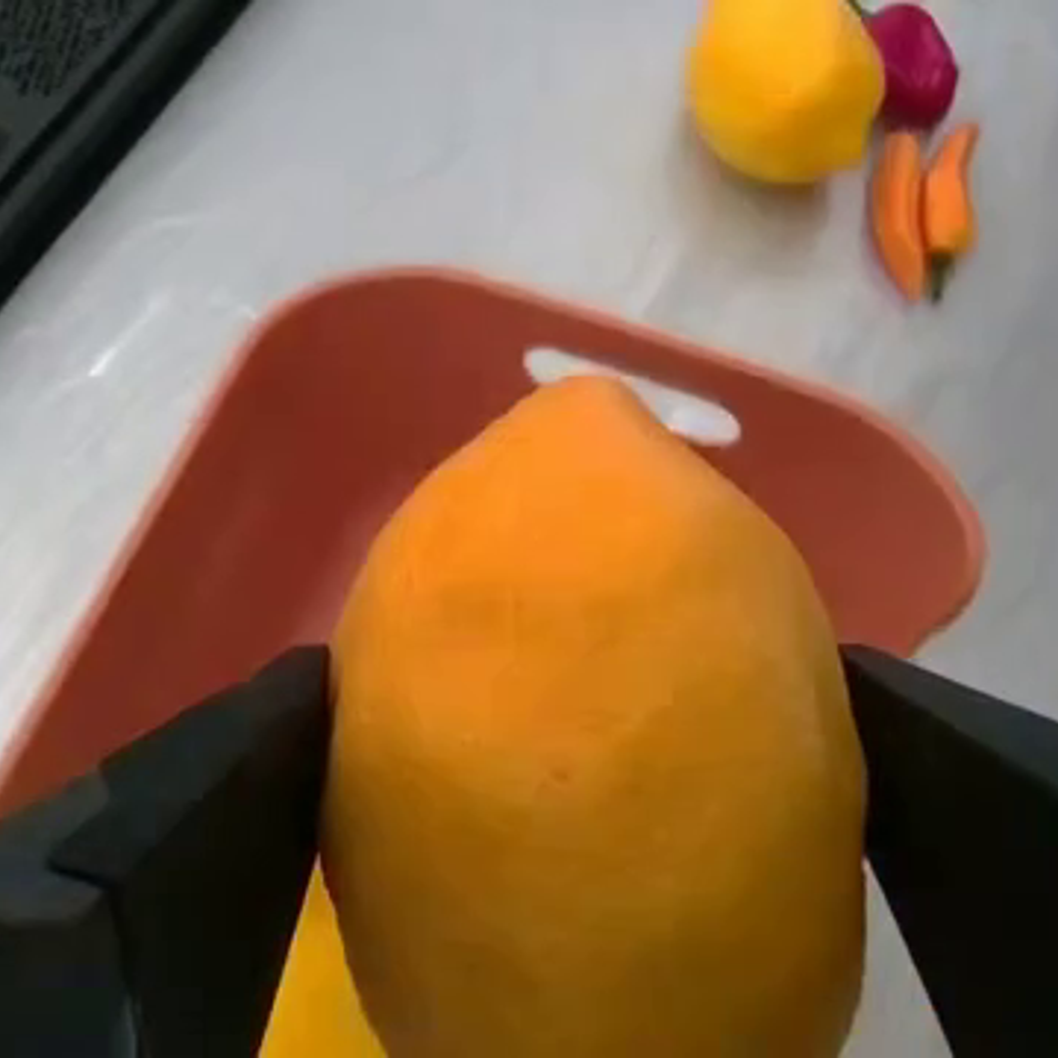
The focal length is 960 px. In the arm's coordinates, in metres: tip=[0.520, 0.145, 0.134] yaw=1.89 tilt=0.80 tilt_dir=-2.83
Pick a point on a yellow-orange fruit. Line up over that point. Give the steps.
Yellow-orange fruit: at (586, 739)
Going straight down, the gripper lands at: (580, 705)
Gap right in the picture ≈ -0.003 m
Gap up in the picture ≈ -0.012 m
Picture right, in the arm's axes = (cos(yaw), sin(yaw)) = (cos(1.89), sin(1.89)) = (-0.314, 0.949)
Picture up, in the arm's axes = (-sin(yaw), cos(yaw)) = (-0.949, -0.314)
Move = gap right · picture right + gap up · picture up = -0.003 · (-0.314, 0.949) + (-0.012) · (-0.949, -0.314) = (0.012, 0.001) m
Target = tip + move = (0.520, 0.145) + (0.012, 0.001) = (0.532, 0.146) m
Length of the move = √(0.012² + 0.001²) = 0.012 m
Lined up before moving (within 0.02 m)? 0.012 < 0.02, so yes
